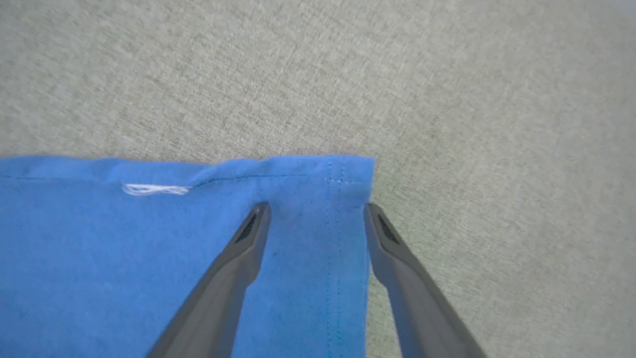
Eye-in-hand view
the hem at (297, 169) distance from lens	114 millimeters
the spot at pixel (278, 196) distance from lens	115 millimeters
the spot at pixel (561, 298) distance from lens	152 millimeters
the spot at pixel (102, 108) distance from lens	101 millimeters
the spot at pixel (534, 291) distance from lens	147 millimeters
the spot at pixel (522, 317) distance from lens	148 millimeters
